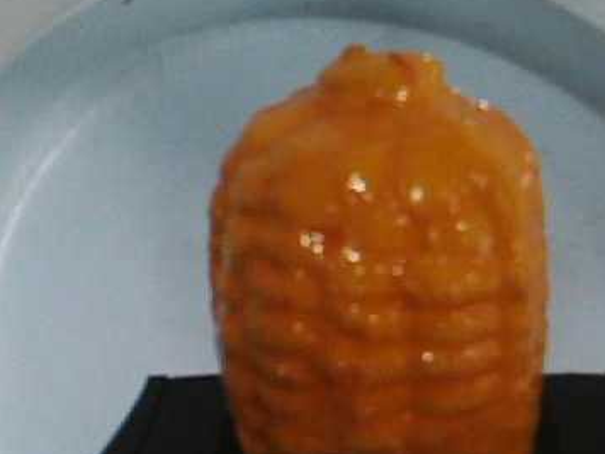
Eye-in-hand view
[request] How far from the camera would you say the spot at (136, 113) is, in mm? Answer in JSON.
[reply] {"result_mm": 182}
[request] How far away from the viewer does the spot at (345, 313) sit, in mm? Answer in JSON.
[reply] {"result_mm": 88}
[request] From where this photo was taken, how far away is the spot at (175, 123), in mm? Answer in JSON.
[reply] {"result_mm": 180}
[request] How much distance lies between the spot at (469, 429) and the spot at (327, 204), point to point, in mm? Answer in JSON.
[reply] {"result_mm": 30}
